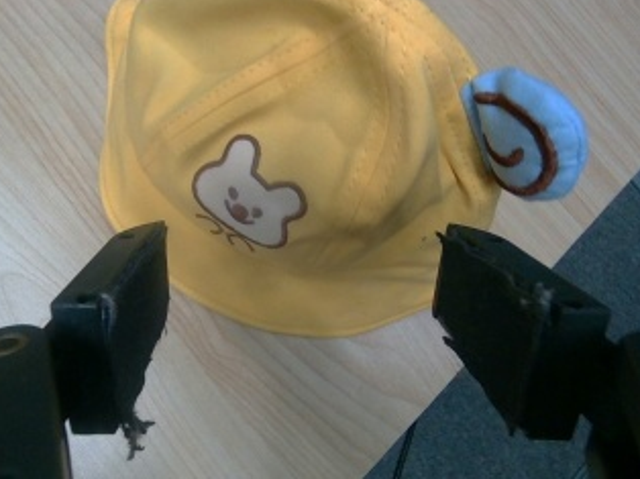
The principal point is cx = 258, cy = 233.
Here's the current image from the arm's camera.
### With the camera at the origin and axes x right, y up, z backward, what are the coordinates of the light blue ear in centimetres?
7.5, 3.0, -12.3

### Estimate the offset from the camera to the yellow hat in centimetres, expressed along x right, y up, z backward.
1.1, 3.1, -15.5

